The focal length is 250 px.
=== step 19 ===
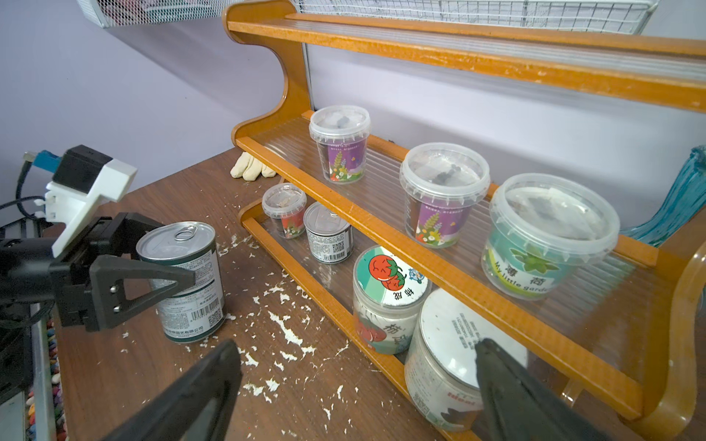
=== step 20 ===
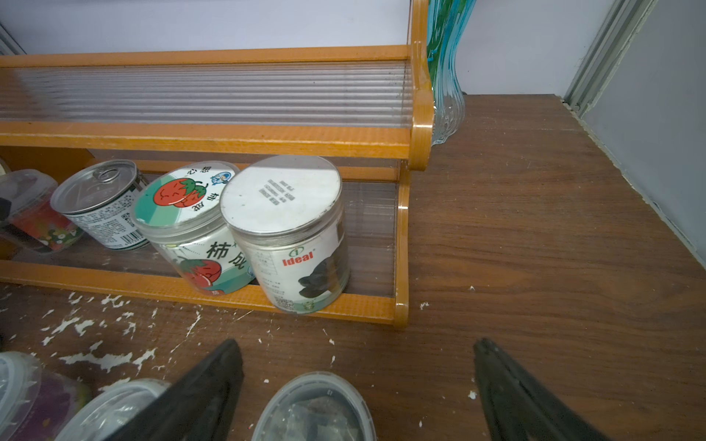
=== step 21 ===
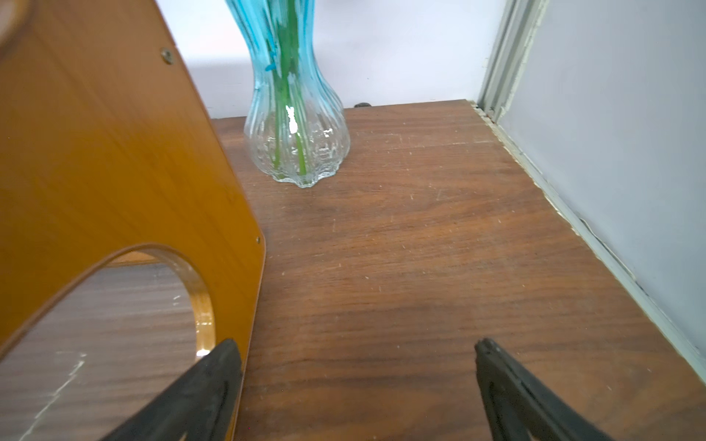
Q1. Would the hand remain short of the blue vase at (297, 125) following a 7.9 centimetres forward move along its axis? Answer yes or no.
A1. Yes

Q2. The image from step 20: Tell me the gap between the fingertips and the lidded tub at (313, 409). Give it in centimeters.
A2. 7.9 centimetres

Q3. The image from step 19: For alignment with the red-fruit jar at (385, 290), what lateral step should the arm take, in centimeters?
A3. Right 3.1 centimetres

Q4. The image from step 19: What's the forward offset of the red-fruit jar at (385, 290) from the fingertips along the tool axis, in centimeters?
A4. 12.7 centimetres

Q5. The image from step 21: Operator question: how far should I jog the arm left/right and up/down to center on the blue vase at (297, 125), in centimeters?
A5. Left 5.7 centimetres, up 5.3 centimetres

